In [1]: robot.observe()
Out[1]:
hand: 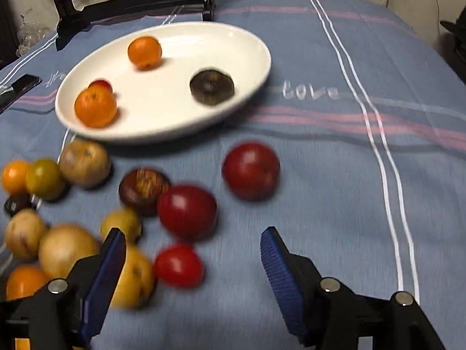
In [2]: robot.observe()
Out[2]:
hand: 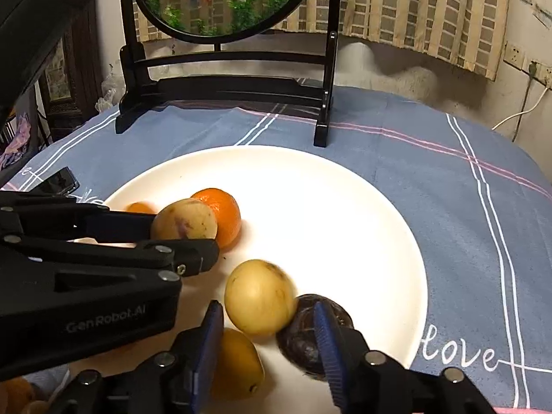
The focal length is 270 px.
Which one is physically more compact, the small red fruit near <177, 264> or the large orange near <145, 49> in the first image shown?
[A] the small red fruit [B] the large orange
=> A
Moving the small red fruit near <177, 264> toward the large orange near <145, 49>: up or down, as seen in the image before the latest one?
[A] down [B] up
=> B
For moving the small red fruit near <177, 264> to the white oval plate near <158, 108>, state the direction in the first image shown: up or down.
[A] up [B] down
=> A
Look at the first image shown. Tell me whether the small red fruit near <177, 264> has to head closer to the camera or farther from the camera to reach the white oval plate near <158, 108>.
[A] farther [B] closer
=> A
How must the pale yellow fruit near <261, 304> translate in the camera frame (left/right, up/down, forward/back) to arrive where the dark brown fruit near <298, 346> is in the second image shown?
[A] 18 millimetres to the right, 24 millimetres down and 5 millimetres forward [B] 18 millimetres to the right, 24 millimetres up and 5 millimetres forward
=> A
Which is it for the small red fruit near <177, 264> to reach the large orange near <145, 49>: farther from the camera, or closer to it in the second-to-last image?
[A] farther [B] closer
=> A
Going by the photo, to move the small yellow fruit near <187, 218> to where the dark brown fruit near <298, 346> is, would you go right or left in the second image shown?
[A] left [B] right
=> B
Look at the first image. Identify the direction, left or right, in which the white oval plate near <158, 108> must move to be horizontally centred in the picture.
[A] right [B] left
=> A
